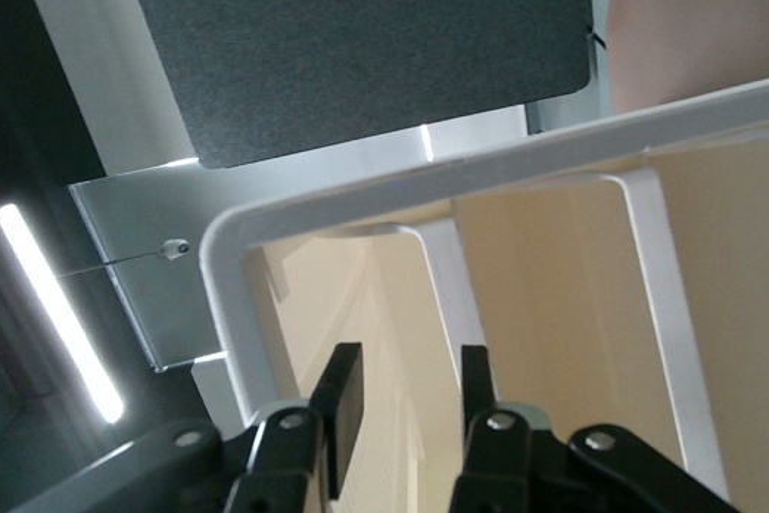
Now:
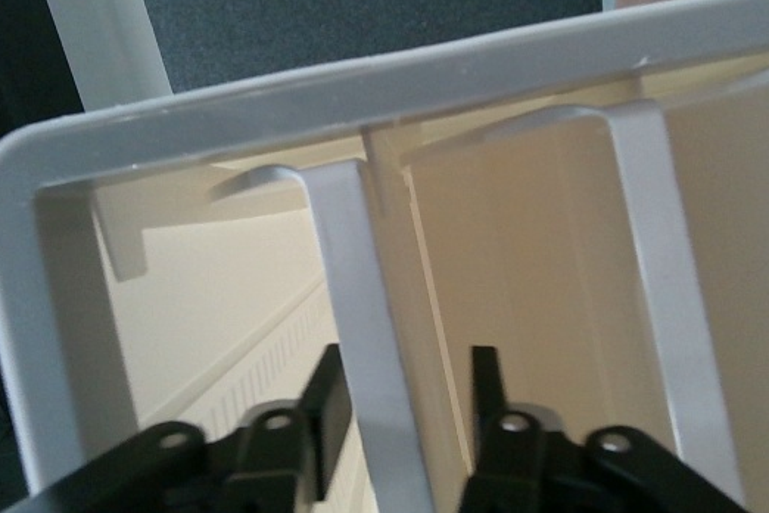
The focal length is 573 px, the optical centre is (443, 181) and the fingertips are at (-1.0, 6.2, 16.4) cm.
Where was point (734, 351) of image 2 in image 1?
[711, 333]
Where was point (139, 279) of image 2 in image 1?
[284, 298]
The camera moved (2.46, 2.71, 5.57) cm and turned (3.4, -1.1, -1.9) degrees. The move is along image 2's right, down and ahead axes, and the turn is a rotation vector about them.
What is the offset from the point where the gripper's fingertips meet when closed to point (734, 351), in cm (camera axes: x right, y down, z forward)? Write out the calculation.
In image 1: (711, 333)
Lens distortion: small
Without the rotation = (711, 333) rotated by (-3.4, 1.1, 1.9) degrees = (724, 381)
Disparity in y = 381 − 351 = 30 px
Pixels from centre = 381 − 181 = 200 px
Depth = (focal length × move down − pixels from centre × move ahead) ÷ disparity = (573 × 2.71 − 200 × 5.57) ÷ 30 = (1552.83 − 1114) ÷ 30 = 438.83 ÷ 30 = 14.6 cm
Right of the camera = (x − centre x) × depth ÷ focal length = (734 − 443) × 14.6 ÷ 573 = 7.4 cm
Down from the camera = (y − centre y) × depth ÷ focal length = (351 − 181) × 14.6 ÷ 573 = 4.3 cm
Offset = (right, down, depth) − fingertips = (7.4, 4.3, 14.6) − (-1.0, 6.2, 16.4) = (8.4, -1.9, -1.8) cm
If I closed now, would that point be between the fingertips? no
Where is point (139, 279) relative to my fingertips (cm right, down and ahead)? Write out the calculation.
In image 1: (284, 298)
Lens distortion: small
Without the rotation = (284, 298) rotated by (-3.4, 1.1, 1.9) degrees = (289, 328)
Disparity in x = 289 − 139 = 150 px
Pixels from centre = 289 − 443 = -154 px
Depth = (focal length × move right − pixels from centre × move ahead) ÷ disparity = (573 × 2.46 − (-154) × 5.57) ÷ 150 = (1409.58 − (-857.78)) ÷ 150 = 2267.36 ÷ 150 = 15.1 cm
Right of the camera = (x − centre x) × depth ÷ focal length = (139 − 443) × 15.1 ÷ 573 = -8.0 cm
Down from the camera = (y − centre y) × depth ÷ focal length = (279 − 181) × 15.1 ÷ 573 = 2.6 cm
Offset = (right, down, depth) − fingertips = (-8.0, 2.6, 15.1) − (-1.0, 6.2, 16.4) = (-7.0, -3.6, -1.3) cm
If I closed now, would that point be between the fingertips? no
